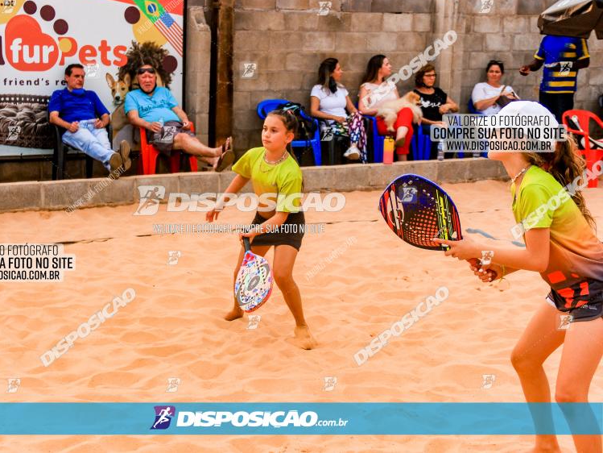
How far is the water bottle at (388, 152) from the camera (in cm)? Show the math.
Opposite edges: (389, 136), (387, 164)
True size ≈ 35.6 cm
Size in pixels = sqrt((389 - 387)^2 + (164 - 136)^2) = 28 px
Focal length ≈ 870 px
Depth = focal length * true size / size in pixels = 870 * 35.6 / 28 = 1106.1 cm
